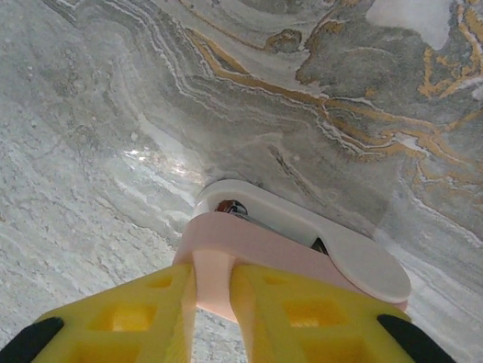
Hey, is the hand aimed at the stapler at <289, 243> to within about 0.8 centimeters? No
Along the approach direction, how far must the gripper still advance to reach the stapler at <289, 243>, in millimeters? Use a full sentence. The axial distance from the jaws to the stapler at <289, 243> is 8 millimeters.
